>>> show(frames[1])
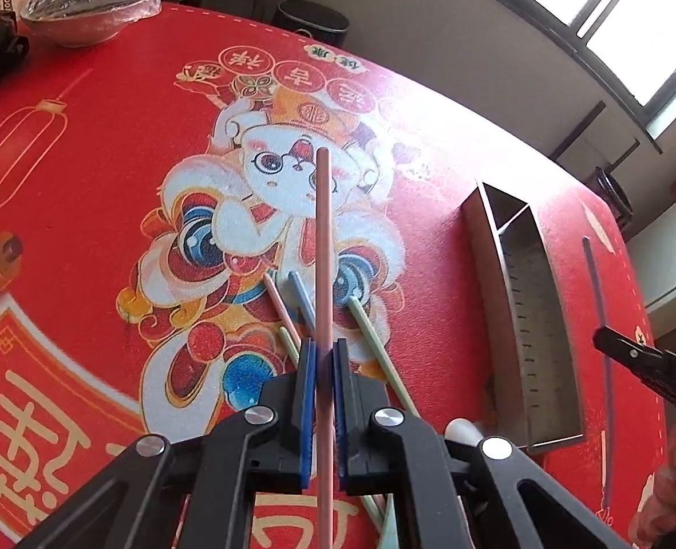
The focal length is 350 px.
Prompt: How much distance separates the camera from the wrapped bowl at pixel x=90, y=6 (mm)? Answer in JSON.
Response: {"value_mm": 242}

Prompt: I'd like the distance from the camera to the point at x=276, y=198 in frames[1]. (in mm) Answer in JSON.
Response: {"value_mm": 290}

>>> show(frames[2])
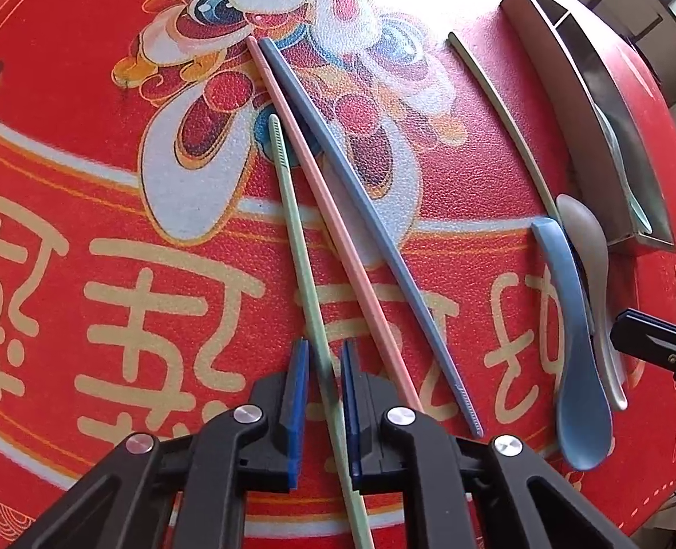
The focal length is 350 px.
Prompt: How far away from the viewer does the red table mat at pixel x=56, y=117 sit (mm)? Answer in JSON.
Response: {"value_mm": 119}

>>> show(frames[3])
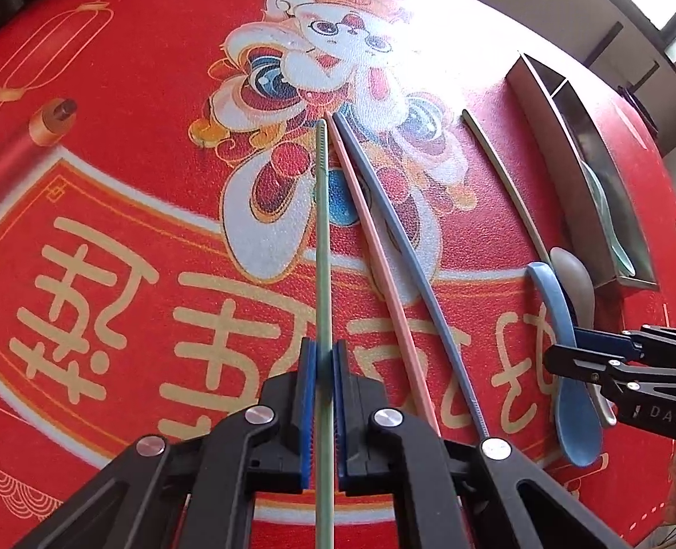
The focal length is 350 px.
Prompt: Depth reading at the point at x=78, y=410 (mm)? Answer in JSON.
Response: {"value_mm": 122}

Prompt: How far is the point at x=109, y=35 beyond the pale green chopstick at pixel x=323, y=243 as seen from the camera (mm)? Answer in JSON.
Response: {"value_mm": 56}

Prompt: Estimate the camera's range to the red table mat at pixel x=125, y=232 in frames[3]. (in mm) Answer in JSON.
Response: {"value_mm": 158}

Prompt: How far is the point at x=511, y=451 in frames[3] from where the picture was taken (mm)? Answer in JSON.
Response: {"value_mm": 65}

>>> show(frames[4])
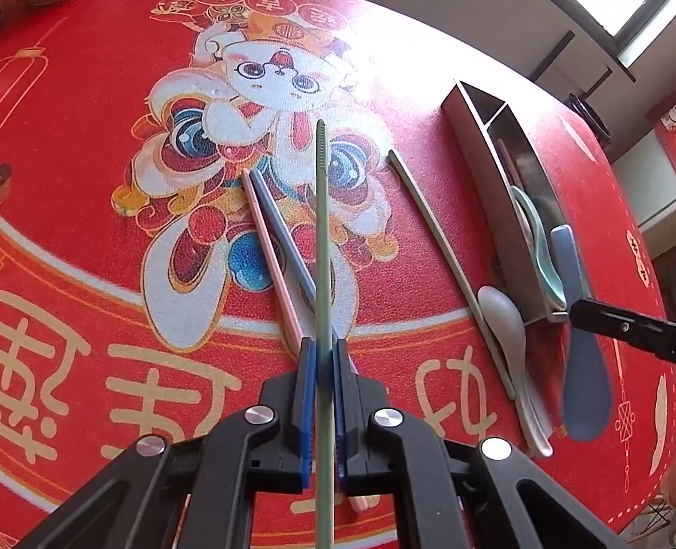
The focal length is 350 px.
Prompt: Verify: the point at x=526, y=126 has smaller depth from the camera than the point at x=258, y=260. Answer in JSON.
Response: {"value": false}

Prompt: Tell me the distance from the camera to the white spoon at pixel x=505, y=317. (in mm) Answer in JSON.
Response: {"value_mm": 243}

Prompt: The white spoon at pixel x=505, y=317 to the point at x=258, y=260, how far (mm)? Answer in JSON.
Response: {"value_mm": 182}

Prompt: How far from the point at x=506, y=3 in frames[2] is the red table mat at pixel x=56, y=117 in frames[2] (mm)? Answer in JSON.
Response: {"value_mm": 387}

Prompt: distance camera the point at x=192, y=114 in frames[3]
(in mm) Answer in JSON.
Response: {"value_mm": 195}

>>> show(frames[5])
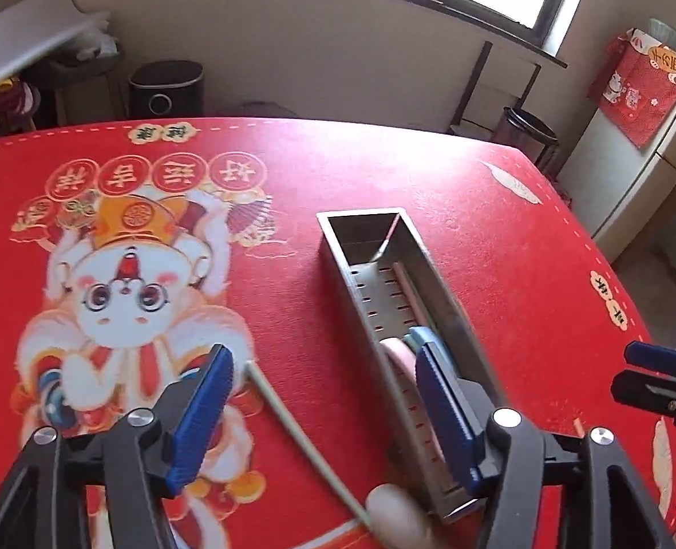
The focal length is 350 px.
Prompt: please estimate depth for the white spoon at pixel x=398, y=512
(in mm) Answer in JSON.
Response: {"value_mm": 204}

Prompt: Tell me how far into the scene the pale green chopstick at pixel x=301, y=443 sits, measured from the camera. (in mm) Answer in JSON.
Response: {"value_mm": 234}

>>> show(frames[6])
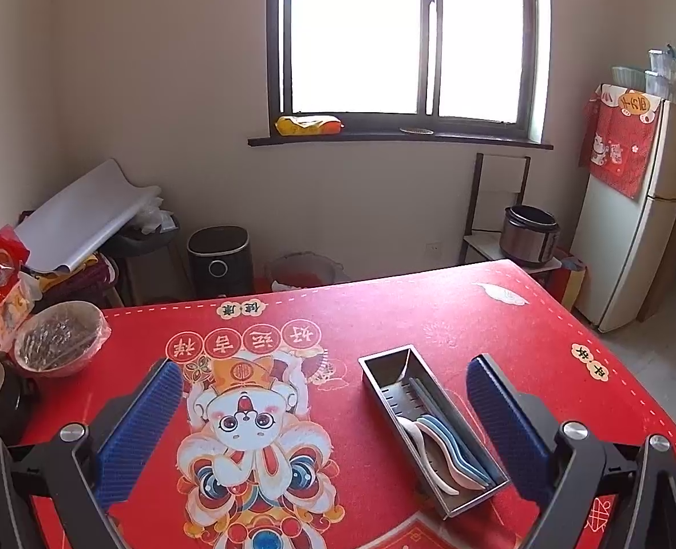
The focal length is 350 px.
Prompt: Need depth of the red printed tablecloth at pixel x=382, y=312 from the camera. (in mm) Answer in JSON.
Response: {"value_mm": 706}

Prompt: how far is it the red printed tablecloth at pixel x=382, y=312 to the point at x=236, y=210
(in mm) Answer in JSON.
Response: {"value_mm": 877}

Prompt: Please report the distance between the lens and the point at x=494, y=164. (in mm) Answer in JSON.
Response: {"value_mm": 1564}

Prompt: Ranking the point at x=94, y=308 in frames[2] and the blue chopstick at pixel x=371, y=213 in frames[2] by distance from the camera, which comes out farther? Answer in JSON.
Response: {"value": "blue chopstick at pixel x=371, y=213 in frames[2]"}

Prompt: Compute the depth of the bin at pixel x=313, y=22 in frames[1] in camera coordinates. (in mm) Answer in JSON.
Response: {"value_mm": 840}

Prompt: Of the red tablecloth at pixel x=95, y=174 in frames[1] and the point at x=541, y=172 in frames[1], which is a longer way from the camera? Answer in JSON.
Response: {"value": "point at x=541, y=172 in frames[1]"}

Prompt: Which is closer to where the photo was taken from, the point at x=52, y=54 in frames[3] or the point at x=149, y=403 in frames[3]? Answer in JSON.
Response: {"value": "point at x=149, y=403 in frames[3]"}

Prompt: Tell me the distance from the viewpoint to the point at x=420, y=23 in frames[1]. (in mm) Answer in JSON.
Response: {"value_mm": 971}

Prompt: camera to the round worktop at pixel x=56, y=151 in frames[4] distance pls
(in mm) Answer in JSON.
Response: {"value_mm": 180}

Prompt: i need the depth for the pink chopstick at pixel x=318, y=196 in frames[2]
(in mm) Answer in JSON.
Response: {"value_mm": 147}

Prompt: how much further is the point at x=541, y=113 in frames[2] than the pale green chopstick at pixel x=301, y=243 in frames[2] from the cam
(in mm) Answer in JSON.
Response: {"value_mm": 78}

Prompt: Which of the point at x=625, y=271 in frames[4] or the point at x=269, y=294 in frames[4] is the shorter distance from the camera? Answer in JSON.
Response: {"value": "point at x=269, y=294 in frames[4]"}

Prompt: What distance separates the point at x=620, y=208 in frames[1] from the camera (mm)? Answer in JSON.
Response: {"value_mm": 1050}

